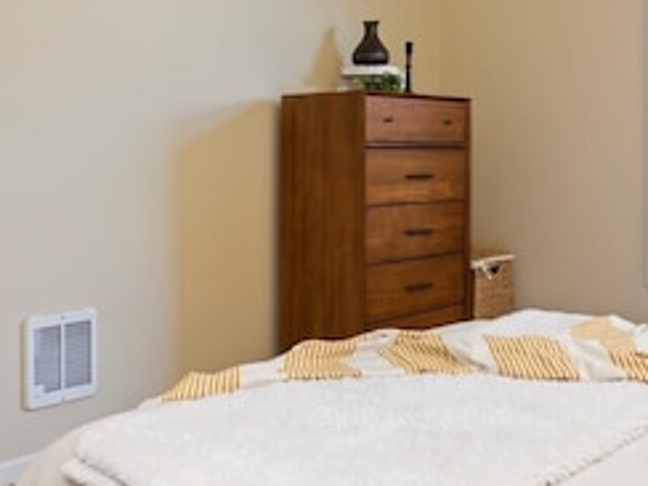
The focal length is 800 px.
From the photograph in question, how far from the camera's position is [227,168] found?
310cm

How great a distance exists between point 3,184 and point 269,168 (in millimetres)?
1130

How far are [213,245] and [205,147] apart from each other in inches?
15.1

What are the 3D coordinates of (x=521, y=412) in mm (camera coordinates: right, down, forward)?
(325, 276, 1417)

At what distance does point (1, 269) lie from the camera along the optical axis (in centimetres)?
248

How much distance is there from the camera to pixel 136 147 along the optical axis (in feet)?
9.18

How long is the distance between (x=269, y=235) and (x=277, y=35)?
83 centimetres

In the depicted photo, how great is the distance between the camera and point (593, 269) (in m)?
3.51

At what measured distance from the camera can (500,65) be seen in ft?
12.2

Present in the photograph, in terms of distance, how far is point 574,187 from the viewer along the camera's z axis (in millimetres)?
3536

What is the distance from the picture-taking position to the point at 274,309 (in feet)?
10.9

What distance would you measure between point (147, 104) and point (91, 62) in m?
0.27

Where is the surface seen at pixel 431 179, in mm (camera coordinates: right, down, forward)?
(414, -264, 3186)

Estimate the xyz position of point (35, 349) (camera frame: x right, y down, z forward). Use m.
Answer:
(-0.95, 0.34, 2.59)

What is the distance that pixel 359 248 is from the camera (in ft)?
9.69

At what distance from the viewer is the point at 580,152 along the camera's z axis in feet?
11.5

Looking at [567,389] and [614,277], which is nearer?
[567,389]

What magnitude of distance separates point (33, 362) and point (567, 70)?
2482mm

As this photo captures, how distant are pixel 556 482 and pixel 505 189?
270cm
